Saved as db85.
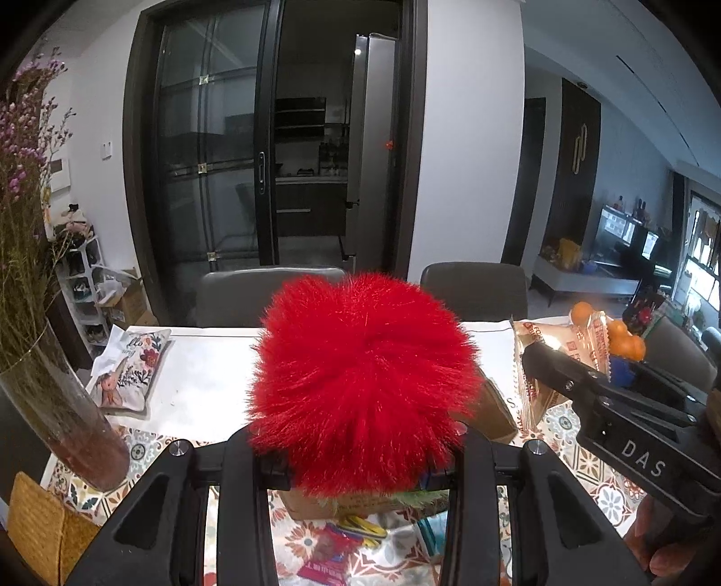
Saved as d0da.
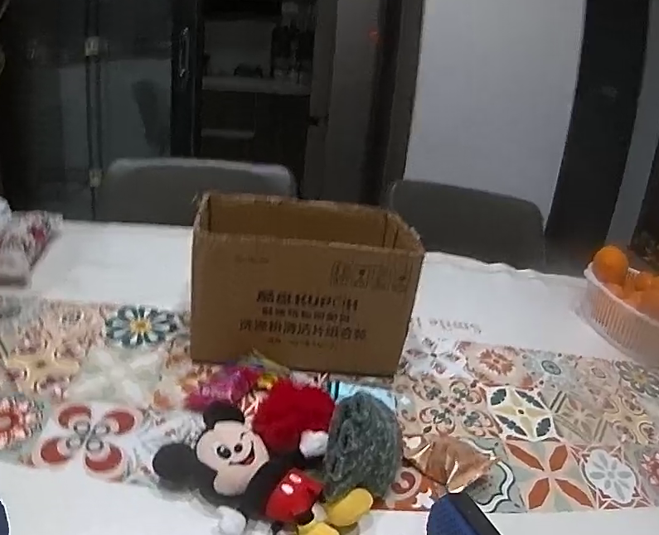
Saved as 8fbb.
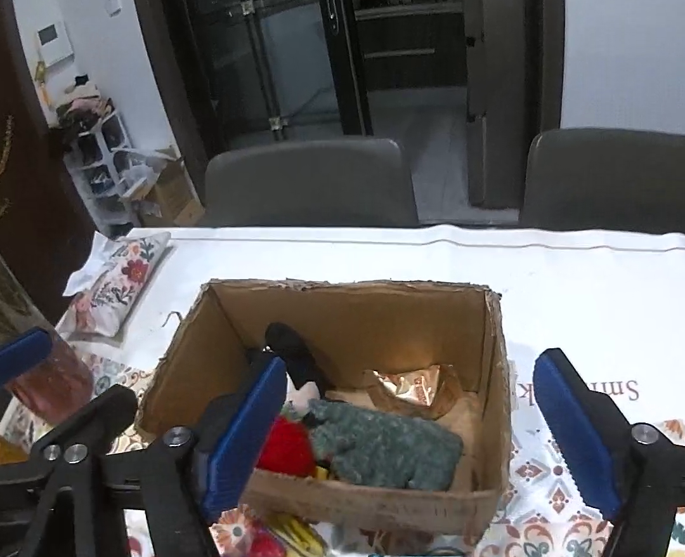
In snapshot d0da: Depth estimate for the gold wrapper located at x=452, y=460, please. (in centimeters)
42.0cm.

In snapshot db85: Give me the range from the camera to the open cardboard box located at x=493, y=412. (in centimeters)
25.7cm.

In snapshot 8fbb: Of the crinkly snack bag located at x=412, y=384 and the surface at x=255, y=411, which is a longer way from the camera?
The crinkly snack bag located at x=412, y=384.

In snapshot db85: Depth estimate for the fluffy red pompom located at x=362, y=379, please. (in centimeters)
7.0cm.

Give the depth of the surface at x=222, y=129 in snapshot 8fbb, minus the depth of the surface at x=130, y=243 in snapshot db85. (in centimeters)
47.0cm.

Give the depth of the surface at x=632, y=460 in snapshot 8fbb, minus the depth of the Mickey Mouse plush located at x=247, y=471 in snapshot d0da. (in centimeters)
-29.6cm.

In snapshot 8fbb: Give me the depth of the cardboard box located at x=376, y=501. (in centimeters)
17.8cm.

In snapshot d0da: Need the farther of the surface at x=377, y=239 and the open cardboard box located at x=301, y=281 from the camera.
The surface at x=377, y=239.

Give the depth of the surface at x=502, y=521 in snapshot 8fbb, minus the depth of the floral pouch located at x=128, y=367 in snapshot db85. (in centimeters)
-10.5cm.

